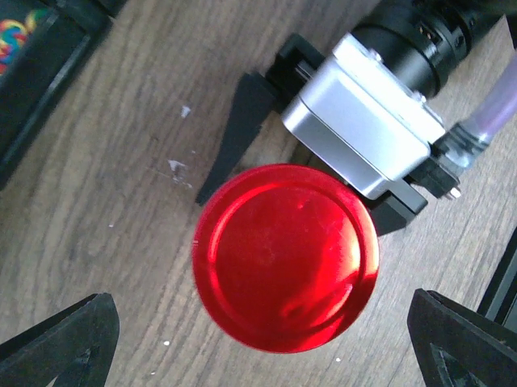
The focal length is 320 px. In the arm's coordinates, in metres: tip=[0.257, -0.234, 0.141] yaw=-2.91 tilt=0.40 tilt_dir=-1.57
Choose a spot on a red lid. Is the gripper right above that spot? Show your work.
Red lid: pixel (286, 250)
Where the gripper would land: (260, 297)
Error right in the image ≈ 0.009 m
Error up in the image ≈ 0.015 m
Image right, in the arm's axes = (cos(yaw), sin(yaw)) = (cos(-2.91), sin(-2.91)) = (-0.973, -0.230)
Image up, in the arm's axes = (-sin(yaw), cos(yaw)) = (0.230, -0.973)
Move = error right × image right + error up × image up = 0.009 × (-0.973, -0.230) + 0.015 × (0.230, -0.973) = (-0.005, -0.017) m
Target = tip + move = (0.257, -0.234) + (-0.005, -0.017) = (0.252, -0.251) m
Distance to move = √((-0.005)² + (-0.017)²) = 0.018 m
Lined up (within 0.02 m)? 0.018 < 0.02, so yes
